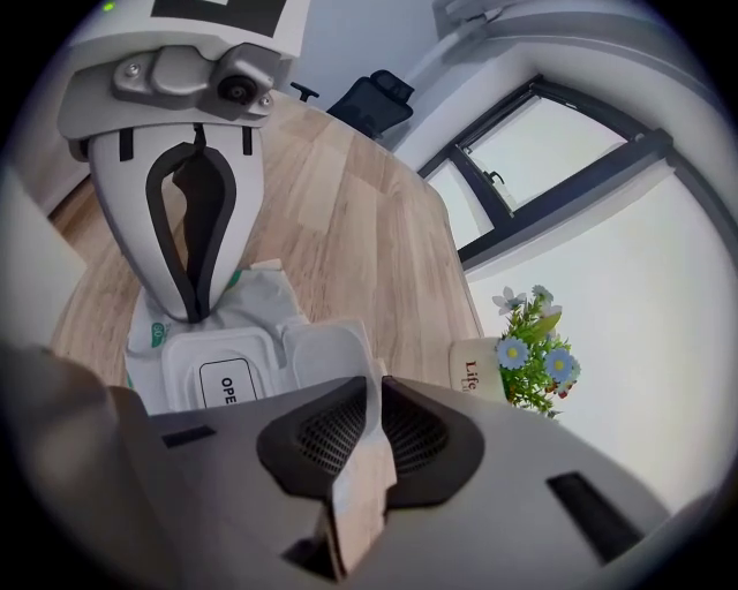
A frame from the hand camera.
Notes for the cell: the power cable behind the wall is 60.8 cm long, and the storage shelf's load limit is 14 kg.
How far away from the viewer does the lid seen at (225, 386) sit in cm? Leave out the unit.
6.7
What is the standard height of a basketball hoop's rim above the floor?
10 feet (about 3.05 m)
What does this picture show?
A fisheye view from a robot's wrist shows its gripper holding the open lid of a pack of wipes, with a second gripper over the pack and a pot of flowers nearby.
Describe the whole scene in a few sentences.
Two robot grippers are working on a white pack with a flip lid on a wood-grain table. A pale pot of artificial-looking flowers with the word "Life" on it stands to the right. Behind the table are a dark office chair and a window with dark frames.
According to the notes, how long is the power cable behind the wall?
60.8 cm
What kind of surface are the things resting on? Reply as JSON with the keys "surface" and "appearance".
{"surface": "table", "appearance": "light wood grain"}
